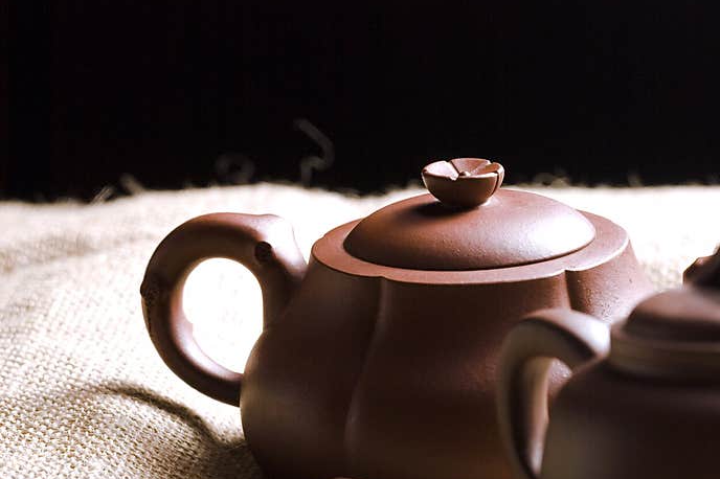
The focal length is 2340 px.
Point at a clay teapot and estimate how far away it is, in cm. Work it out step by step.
Pixel: (392, 329)
Edge pixels: (179, 375), (635, 267)
Size in pixels = √((635 - 179)² + (375 - 267)²) = 469 px
Real size ≈ 12.3 cm
Distance from the camera = focal length × real size / size in pixels = 2340 × 12.3 / 469 = 61.4 cm
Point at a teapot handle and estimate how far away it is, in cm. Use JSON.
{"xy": [532, 380], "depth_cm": 54.7}
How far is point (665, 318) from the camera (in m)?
0.506
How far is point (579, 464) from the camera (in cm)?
51.5
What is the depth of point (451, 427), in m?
0.596
